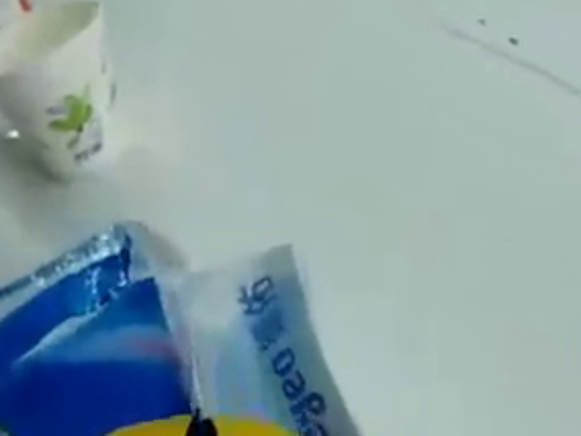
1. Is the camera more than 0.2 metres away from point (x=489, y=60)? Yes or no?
yes
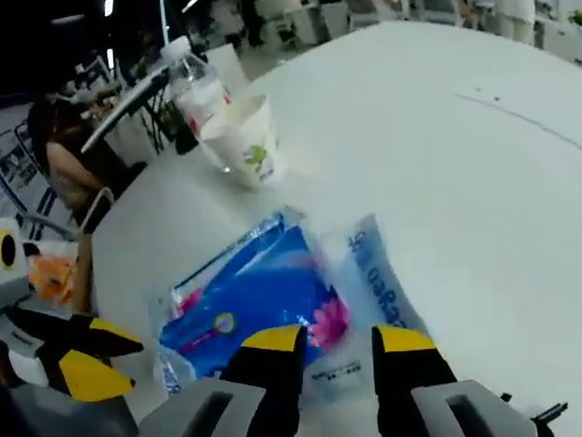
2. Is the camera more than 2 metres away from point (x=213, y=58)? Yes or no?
no
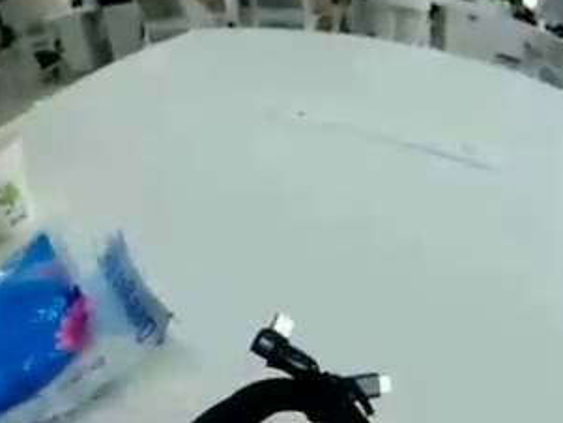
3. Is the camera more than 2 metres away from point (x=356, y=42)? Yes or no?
no
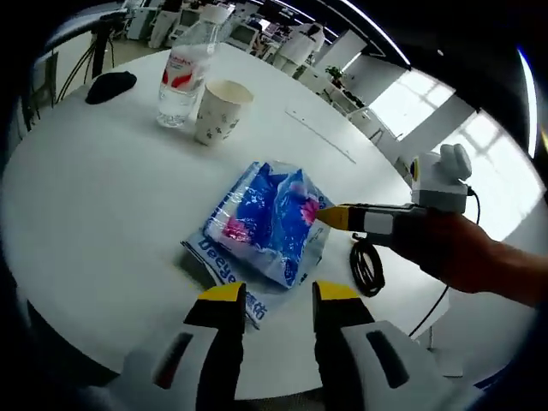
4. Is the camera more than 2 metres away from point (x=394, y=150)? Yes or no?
no
